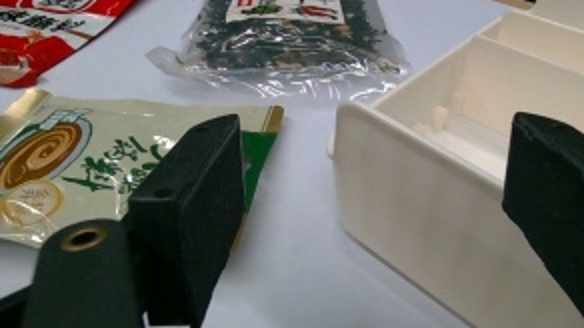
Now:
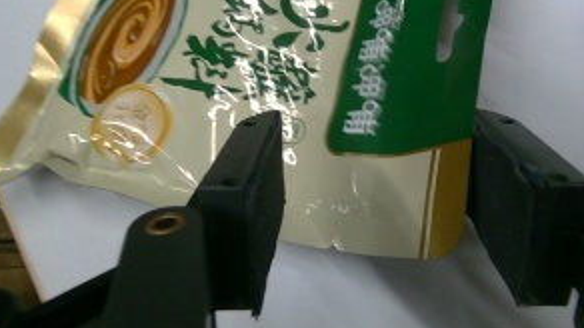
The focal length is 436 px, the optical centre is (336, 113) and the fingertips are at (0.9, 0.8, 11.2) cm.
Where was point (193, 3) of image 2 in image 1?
[93, 140]
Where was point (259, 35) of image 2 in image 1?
[133, 161]
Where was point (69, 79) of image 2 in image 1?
out of view
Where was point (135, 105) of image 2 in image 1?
[38, 191]
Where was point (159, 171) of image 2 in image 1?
[44, 230]
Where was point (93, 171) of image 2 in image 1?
out of view
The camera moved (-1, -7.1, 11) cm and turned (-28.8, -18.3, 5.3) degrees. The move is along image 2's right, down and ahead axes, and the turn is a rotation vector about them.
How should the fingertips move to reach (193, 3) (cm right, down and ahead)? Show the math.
Same point in image 1: (93, 140)
Lens distortion: small
Without the rotation = (93, 140) rotated by (28.8, 18.3, -5.3) degrees = (235, -67)
Disparity in y = -67 - 3 = -70 px
Pixels from centre = -67 - 113 = -180 px
Depth = (focal length · move down - pixels from centre · move ahead) / disparity = (436 · (-7.1) - (-180) · 11) / (-70) = (-3095.6 - (-1980)) / (-70) = -1115.6 / (-70) = 15.9 cm
Right of the camera = (x - centre x) · depth / focal length = (193 - 336) · 15.9 / 436 = -5.2 cm
Down from the camera = (y - centre y) · depth / focal length = (3 - 113) · 15.9 / 436 = -4.0 cm
From the fingertips = (right, down, depth) - fingertips = (-5.2, -4.0, 15.9) - (0.9, 0.8, 11.2) = (-6.1, -4.8, 4.7) cm
Would closing now pinch that exact spot? no
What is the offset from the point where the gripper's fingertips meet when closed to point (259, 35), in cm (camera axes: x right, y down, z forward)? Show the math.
Same point in image 1: (133, 161)
Lens distortion: small
Without the rotation = (133, 161) rotated by (28.8, 18.3, -5.3) degrees = (275, -51)
Disparity in y = -51 - 35 = -86 px
Pixels from centre = -51 - 113 = -164 px
Depth = (focal length · move down - pixels from centre · move ahead) / disparity = (436 · (-7.1) - (-164) · 11) / (-86) = (-3095.6 - (-1804)) / (-86) = -1291.6 / (-86) = 15.0 cm
Right of the camera = (x - centre x) · depth / focal length = (259 - 336) · 15.0 / 436 = -2.6 cm
Down from the camera = (y - centre y) · depth / focal length = (35 - 113) · 15.0 / 436 = -2.7 cm
From the fingertips = (right, down, depth) - fingertips = (-2.6, -2.7, 15.0) - (0.9, 0.8, 11.2) = (-3.5, -3.5, 3.8) cm
Would closing now pinch that exact spot? no
